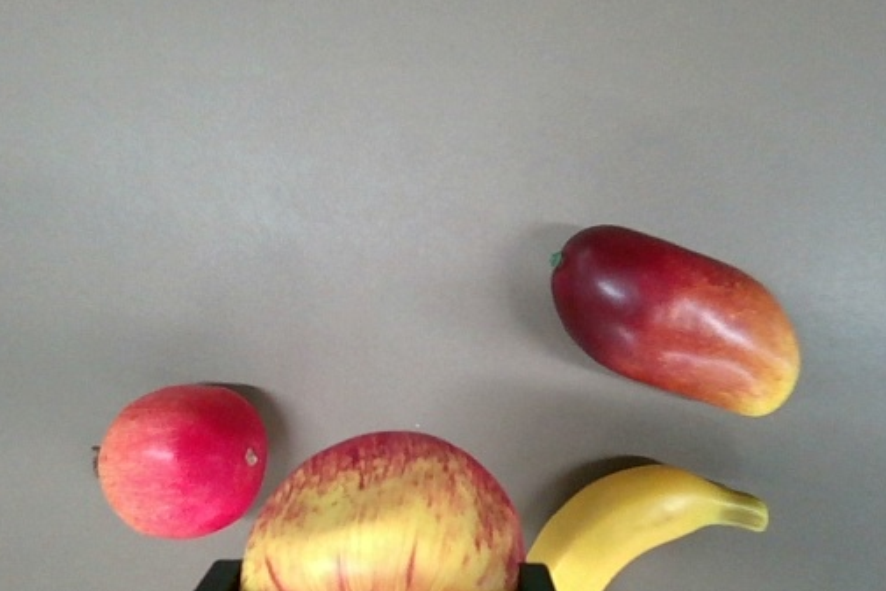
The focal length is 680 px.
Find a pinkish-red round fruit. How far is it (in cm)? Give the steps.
Pixel: (183, 451)
Edges: (97, 461), (265, 461)
Apparent span = 265 − 97 = 168 px
Physical span ≈ 7.7 cm
Depth = focal length × physical span ÷ apparent span = 680 × 7.7 ÷ 168 = 31.2 cm
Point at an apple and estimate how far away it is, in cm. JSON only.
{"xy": [386, 551], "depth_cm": 13.2}
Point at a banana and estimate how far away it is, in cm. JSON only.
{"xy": [635, 509], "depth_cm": 32.5}
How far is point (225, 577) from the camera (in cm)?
14.8
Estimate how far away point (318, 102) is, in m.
0.343
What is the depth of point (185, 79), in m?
0.347
